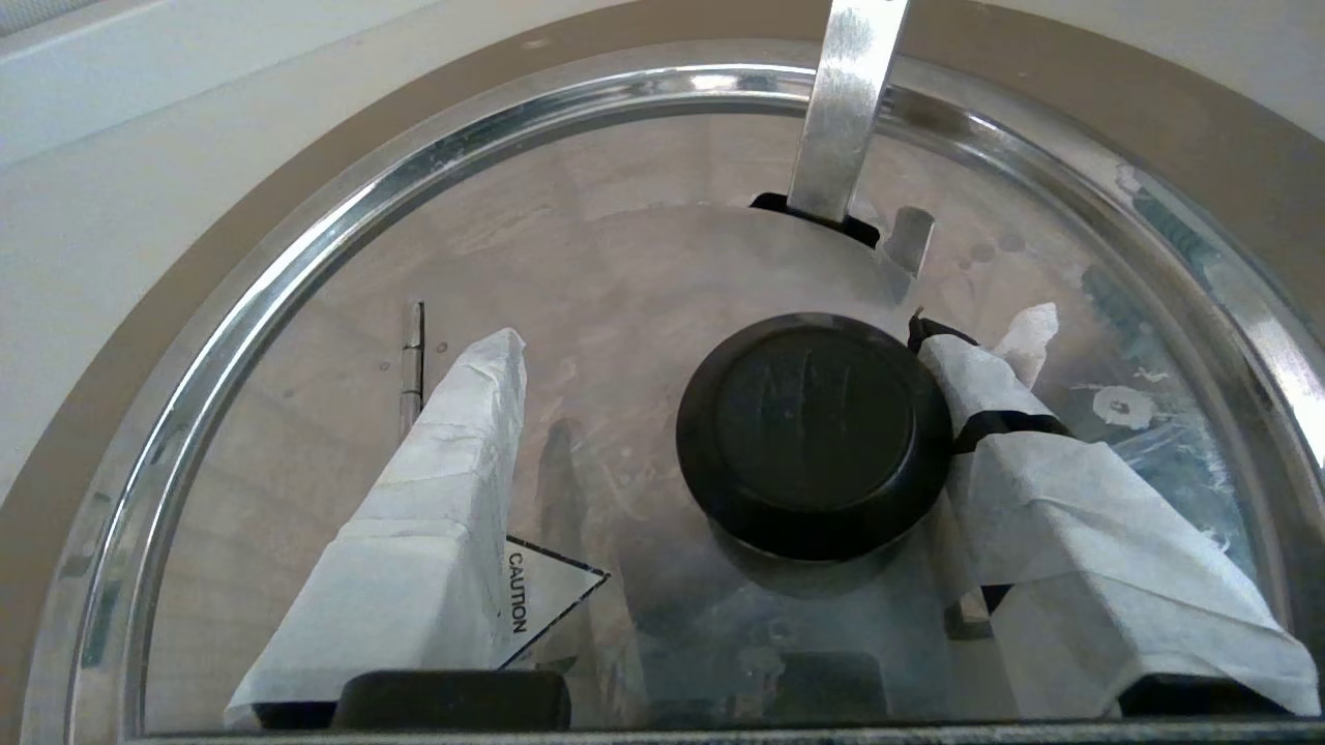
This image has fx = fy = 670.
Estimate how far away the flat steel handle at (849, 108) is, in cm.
13.6
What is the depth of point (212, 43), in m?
0.218
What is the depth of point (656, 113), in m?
0.180
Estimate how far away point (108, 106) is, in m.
0.222
